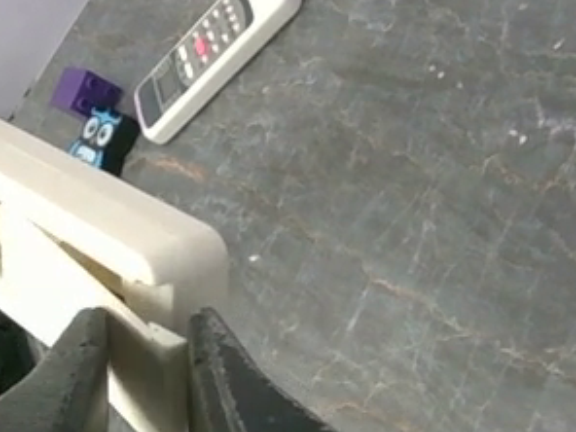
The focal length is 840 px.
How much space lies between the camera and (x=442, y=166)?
1.279ft

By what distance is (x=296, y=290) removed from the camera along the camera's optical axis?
422 millimetres

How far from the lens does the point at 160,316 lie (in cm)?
14.7

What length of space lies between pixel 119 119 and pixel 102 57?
0.370ft

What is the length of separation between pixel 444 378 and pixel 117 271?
0.747 feet

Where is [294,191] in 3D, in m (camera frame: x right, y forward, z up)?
(0.002, 0.448, 0.013)

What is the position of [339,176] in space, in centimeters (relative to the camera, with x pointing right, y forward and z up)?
(2.4, 43.0, 2.0)

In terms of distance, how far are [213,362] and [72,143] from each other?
0.553 metres

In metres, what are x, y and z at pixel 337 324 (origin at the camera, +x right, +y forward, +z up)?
(0.021, 0.396, -0.050)

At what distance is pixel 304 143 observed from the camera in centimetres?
45.7

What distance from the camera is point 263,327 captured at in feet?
1.400

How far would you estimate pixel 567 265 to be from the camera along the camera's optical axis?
0.333m

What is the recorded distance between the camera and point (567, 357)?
0.319 m

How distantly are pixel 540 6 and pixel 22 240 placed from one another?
28.8cm

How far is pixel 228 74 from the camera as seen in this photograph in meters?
0.517

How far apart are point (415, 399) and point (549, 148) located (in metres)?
0.114

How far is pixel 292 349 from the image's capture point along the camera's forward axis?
40.8cm

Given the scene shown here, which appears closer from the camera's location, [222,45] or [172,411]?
[172,411]

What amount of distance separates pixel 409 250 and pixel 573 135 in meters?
0.081
